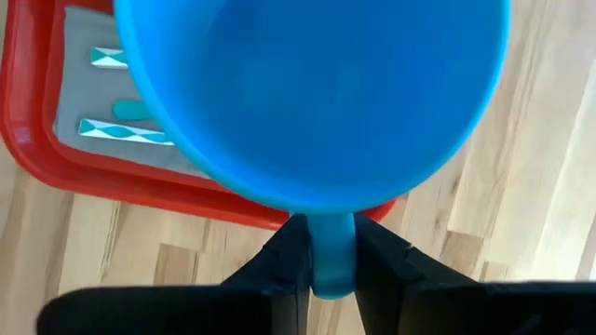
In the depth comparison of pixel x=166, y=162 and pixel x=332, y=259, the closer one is pixel x=332, y=259.
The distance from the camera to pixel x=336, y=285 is 8.9 centimeters.
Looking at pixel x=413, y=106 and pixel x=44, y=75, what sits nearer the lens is pixel x=413, y=106.
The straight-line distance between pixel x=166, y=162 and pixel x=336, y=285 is 23.5 centimeters.
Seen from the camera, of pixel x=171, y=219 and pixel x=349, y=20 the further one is pixel x=171, y=219.
